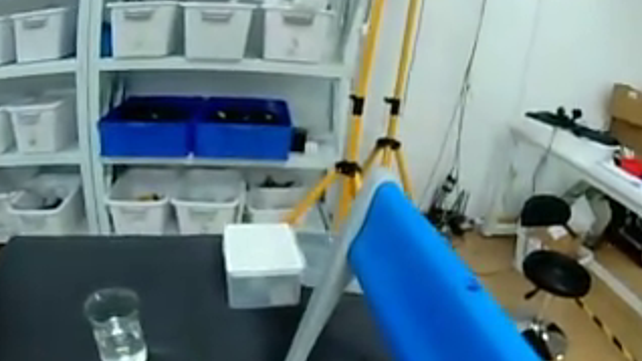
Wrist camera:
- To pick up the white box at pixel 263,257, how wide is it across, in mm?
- Probably around 105 mm.
